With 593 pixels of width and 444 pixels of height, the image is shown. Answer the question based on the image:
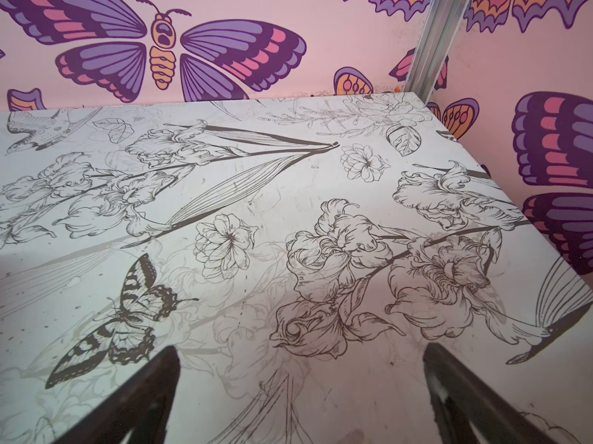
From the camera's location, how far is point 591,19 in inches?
8.41

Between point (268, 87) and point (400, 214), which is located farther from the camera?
point (268, 87)

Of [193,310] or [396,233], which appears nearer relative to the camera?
[193,310]

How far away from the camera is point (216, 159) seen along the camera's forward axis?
0.965ft

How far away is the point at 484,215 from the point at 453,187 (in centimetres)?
4.2

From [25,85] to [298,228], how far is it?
0.432 m

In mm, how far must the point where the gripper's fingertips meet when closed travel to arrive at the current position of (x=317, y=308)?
94

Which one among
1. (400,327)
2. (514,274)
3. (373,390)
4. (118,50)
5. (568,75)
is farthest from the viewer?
(118,50)

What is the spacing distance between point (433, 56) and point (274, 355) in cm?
46.1

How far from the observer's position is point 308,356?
167 mm

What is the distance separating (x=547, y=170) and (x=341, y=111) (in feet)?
0.817

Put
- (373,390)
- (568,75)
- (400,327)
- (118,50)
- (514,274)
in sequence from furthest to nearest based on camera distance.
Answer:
(118,50) → (568,75) → (514,274) → (400,327) → (373,390)

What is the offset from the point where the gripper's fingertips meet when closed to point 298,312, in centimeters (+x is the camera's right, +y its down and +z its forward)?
(-0.1, 1.3, 9.0)

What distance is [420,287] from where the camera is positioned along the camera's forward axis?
0.653 ft

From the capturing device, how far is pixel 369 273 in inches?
8.10

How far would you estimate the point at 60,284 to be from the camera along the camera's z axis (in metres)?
0.196

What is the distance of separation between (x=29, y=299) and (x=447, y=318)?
0.310 m

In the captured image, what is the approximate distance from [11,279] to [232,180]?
0.617 ft

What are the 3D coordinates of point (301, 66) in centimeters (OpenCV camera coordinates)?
(0.9, -22.9, 39.2)

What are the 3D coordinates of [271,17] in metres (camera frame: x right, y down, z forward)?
(-0.034, -0.268, 0.349)

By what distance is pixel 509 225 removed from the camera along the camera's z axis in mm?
239

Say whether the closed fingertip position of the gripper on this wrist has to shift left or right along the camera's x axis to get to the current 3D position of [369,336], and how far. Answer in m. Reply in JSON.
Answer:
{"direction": "right", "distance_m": 0.049}

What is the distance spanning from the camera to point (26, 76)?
344 mm

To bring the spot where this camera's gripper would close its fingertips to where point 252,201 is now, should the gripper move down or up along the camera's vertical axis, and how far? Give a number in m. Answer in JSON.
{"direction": "up", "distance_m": 0.070}

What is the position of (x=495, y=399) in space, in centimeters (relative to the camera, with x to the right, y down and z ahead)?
(5.3, 4.4, 6.6)

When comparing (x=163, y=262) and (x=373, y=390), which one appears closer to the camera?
(x=373, y=390)

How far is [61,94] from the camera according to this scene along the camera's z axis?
36.3 cm
